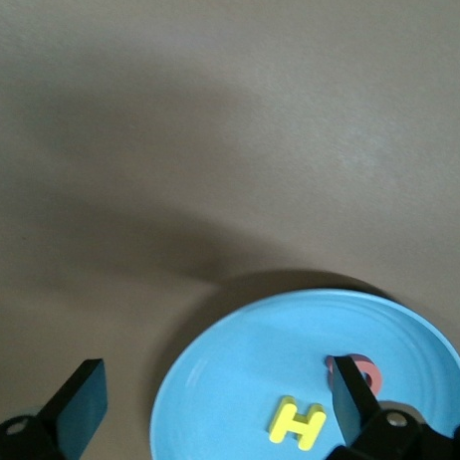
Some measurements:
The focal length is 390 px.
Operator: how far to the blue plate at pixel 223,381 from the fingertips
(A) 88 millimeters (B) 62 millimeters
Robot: A
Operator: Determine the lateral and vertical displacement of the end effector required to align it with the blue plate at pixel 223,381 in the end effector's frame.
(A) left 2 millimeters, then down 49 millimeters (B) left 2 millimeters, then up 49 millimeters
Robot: A
